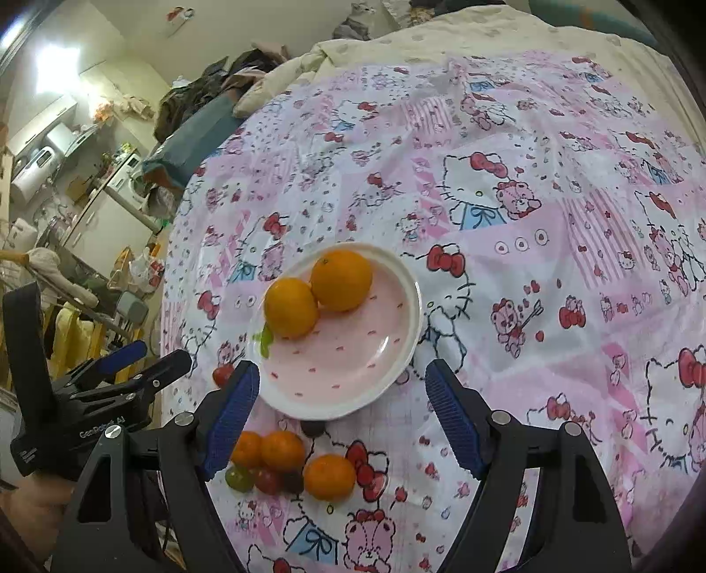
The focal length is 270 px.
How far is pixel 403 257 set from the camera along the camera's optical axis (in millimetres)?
285

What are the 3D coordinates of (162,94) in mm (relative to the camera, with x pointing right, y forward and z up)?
(-2105, 1997, 2339)

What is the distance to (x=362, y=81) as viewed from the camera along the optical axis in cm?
52.3

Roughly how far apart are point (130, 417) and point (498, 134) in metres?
0.484

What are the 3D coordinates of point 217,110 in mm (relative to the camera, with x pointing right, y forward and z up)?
(-365, 603, 535)

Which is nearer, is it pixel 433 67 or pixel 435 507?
pixel 435 507

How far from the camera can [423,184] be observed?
0.322m

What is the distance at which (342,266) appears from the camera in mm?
265

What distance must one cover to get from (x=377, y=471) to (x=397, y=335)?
0.126m

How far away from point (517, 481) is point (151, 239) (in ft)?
9.588

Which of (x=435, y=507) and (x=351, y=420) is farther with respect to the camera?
(x=351, y=420)

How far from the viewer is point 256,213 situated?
45.0cm

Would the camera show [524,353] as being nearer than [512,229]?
Yes

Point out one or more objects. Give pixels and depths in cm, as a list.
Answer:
- plate (393,370): 21.5 cm

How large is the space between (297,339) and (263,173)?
364 millimetres

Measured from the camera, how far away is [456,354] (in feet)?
0.692

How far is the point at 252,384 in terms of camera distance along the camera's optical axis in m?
0.108

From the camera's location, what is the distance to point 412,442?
0.191 meters
